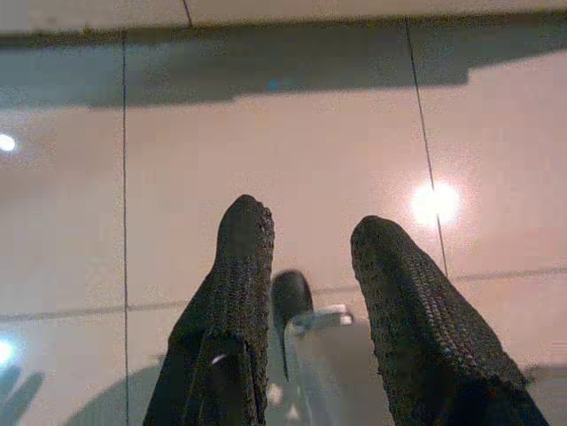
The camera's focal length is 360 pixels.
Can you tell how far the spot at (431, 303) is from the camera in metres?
0.066 meters

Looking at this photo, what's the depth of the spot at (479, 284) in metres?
0.643 meters

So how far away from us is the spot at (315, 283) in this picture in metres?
0.614 meters

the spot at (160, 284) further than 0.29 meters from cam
yes

